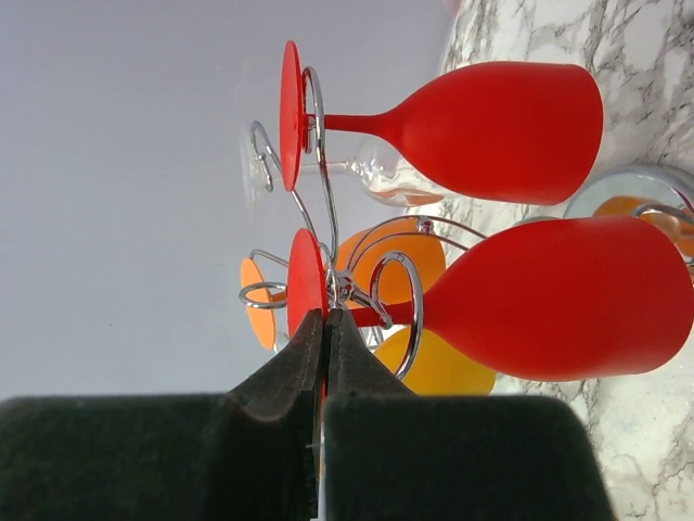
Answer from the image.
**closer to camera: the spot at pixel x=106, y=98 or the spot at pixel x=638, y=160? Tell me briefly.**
It's the spot at pixel x=638, y=160.

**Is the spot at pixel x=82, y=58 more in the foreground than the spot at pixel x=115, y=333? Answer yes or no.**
yes

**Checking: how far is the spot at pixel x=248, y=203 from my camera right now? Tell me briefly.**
About 25.6 inches.

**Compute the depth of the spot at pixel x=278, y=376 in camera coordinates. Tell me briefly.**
Maybe 3.5 inches.

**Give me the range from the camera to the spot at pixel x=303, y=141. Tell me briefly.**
Its depth is about 8.5 inches.

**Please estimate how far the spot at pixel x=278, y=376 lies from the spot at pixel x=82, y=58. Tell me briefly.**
~20.8 inches

